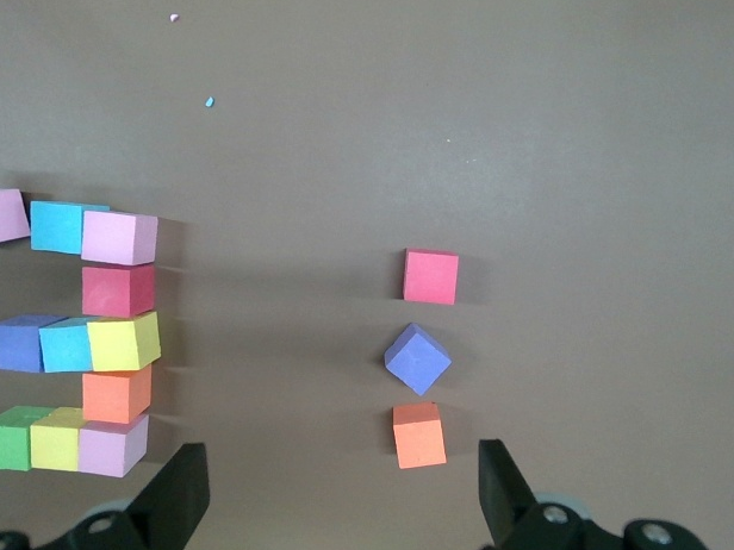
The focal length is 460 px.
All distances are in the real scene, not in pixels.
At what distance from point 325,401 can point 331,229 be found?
0.236 meters

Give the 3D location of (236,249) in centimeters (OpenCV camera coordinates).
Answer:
(-17.1, -3.4, 60.9)

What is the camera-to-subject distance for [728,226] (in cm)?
58.0

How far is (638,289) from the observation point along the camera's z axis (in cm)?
59.5

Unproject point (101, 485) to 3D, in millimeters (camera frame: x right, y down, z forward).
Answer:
(-383, 304, 664)

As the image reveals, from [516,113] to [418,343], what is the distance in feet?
1.020

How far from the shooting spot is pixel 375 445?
0.638 m

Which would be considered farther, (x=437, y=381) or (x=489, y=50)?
(x=437, y=381)

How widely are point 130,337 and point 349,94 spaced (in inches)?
15.98

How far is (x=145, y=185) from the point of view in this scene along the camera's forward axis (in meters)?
0.602

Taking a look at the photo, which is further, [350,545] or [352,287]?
[350,545]

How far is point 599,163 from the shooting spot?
57.6 cm

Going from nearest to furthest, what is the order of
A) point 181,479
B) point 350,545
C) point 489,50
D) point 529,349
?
point 181,479 → point 489,50 → point 529,349 → point 350,545

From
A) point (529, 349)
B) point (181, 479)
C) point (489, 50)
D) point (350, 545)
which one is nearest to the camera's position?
point (181, 479)

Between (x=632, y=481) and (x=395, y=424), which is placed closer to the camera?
(x=395, y=424)

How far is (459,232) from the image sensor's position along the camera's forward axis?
595 mm

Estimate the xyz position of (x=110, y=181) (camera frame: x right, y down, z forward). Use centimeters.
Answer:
(-33.4, -12.2, 60.3)

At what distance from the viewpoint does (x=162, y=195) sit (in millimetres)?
603

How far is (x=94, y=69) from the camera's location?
0.584m

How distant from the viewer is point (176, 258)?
24.18 inches

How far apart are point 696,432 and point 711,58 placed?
19.16 inches

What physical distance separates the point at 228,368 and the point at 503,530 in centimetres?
55.8

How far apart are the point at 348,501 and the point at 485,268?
1.252ft
